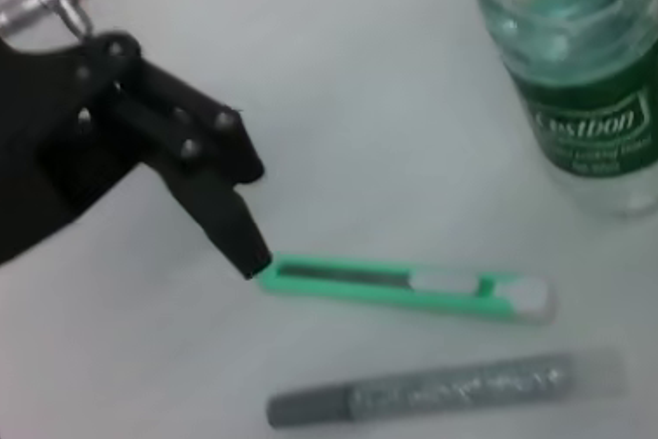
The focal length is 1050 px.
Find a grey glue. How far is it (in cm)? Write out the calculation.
Location: (429, 391)
Edge pixels: (267, 408), (622, 370)
Apparent size = sqrt((622 - 267)^2 + (408 - 370)^2) = 357 px
True size: about 12.9 cm
Depth = focal length * true size / apparent size = 1050 * 12.9 / 357 = 37.9 cm
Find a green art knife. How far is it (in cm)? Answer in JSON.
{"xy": [404, 288], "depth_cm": 40.1}
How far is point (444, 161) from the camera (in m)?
0.44
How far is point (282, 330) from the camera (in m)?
0.42
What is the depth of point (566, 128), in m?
0.36
